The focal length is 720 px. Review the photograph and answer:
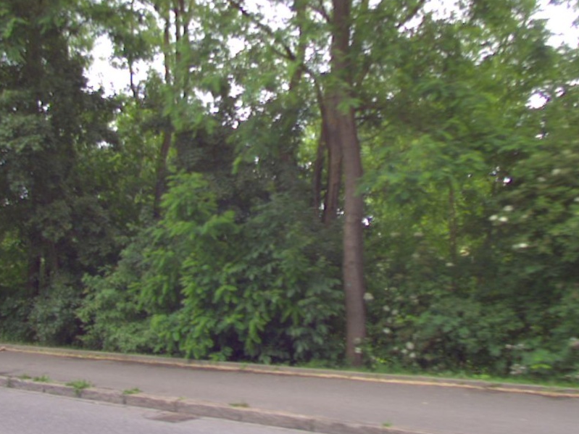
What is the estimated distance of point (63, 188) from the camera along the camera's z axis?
14068 mm

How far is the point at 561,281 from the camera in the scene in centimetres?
1016

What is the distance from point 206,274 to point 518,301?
15.2 ft

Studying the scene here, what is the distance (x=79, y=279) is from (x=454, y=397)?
963 centimetres

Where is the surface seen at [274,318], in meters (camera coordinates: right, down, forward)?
(-0.25, 1.58, 11.56)

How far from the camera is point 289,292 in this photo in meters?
11.4

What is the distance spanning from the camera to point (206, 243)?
12.7 metres

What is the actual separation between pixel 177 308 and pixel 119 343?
1.31 metres

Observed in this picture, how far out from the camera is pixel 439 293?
11.4 meters

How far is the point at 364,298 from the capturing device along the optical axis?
38.3 ft

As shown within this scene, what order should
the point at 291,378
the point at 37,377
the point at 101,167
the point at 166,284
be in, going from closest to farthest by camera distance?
the point at 291,378, the point at 37,377, the point at 166,284, the point at 101,167

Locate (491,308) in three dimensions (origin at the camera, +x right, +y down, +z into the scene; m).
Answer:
(2.85, 1.29, 10.76)

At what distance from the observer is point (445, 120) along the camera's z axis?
10453 mm

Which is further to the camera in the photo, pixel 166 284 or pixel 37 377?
pixel 166 284

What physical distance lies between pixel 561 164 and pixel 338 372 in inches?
165

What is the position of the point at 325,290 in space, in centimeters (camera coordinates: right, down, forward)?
(53, 109, 1108)

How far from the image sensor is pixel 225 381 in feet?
32.8

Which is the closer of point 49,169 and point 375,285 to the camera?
point 375,285

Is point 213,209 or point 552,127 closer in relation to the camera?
point 552,127

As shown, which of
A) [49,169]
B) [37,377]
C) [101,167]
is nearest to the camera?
[37,377]

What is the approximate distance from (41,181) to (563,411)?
33.1 feet

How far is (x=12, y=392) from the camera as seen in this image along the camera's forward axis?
1030 cm

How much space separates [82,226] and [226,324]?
15.3ft
